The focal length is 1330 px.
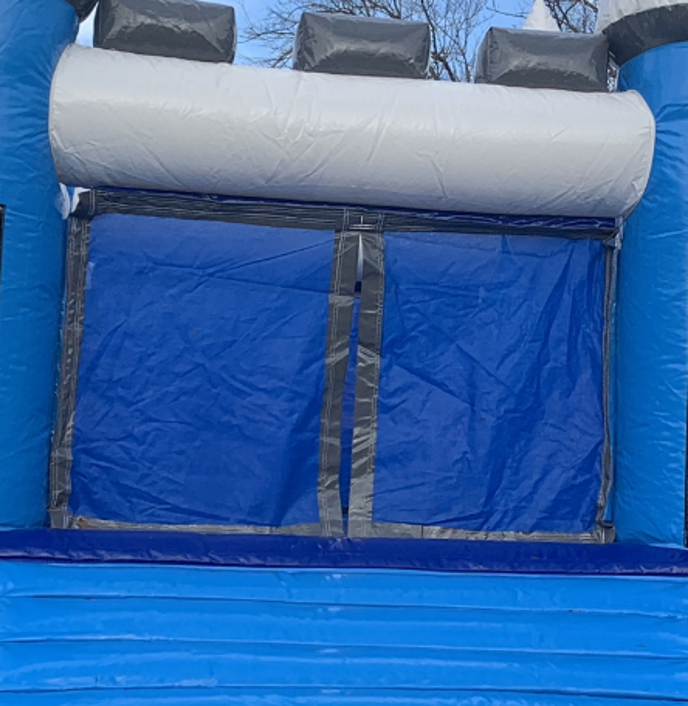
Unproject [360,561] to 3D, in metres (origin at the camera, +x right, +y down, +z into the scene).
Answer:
(0.05, 0.61, 3.94)

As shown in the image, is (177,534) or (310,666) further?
(177,534)

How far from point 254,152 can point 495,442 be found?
1232 millimetres

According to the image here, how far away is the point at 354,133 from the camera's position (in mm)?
4157

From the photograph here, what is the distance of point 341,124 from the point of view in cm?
415

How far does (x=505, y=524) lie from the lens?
4.39 meters

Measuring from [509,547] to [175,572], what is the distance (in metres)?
1.03

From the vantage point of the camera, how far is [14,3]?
404 cm

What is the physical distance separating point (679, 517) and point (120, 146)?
2099 millimetres

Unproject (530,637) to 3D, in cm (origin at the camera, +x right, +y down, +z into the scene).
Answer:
(51, 78, 366)

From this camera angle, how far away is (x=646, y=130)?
14.0ft

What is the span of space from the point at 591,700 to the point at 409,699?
0.47 metres

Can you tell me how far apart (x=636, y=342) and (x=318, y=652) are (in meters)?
1.55

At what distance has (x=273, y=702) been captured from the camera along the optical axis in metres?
3.25

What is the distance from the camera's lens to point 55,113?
4081mm

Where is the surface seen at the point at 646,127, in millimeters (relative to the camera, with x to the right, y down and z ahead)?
(980, -730, 4277)

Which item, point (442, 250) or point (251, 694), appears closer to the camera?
point (251, 694)

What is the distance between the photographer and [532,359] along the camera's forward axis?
4.42 m

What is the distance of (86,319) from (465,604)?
1.51 meters

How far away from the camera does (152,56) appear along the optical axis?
14.0 feet

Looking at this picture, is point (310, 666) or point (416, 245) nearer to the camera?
point (310, 666)
